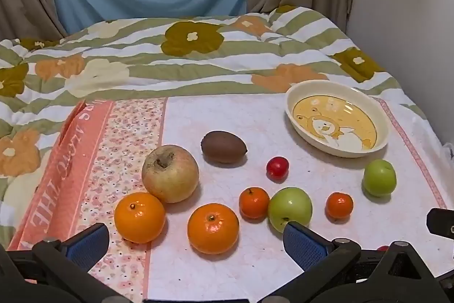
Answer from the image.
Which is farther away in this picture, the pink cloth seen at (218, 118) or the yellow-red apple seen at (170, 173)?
The pink cloth.
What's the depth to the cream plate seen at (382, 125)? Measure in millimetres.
399 millimetres.
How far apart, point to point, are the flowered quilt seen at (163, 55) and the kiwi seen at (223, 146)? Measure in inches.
29.7 inches.
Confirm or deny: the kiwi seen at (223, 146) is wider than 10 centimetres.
Nope.
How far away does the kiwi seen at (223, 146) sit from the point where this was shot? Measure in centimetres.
37.8 centimetres.
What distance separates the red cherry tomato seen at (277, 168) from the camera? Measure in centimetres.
35.7 centimetres.
